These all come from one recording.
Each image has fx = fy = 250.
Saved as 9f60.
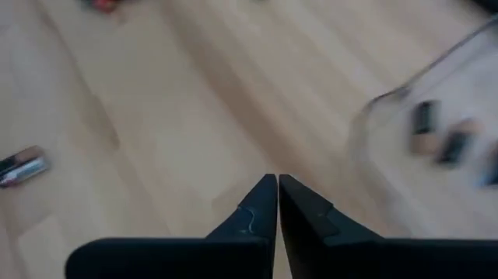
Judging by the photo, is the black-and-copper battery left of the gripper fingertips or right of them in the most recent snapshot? left
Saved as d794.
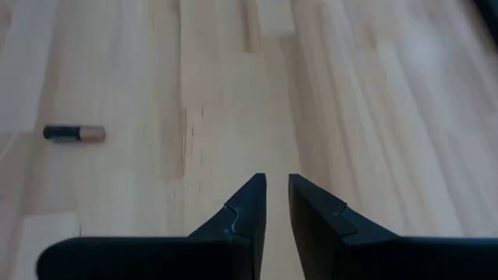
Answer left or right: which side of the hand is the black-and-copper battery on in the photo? left
